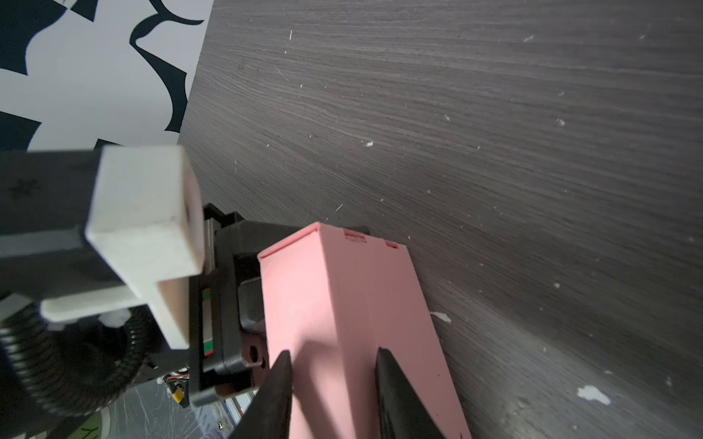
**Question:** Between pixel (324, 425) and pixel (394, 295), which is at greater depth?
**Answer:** pixel (394, 295)

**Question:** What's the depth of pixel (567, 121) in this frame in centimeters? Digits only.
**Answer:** 13.4

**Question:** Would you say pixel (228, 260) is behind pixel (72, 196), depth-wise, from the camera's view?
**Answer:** yes

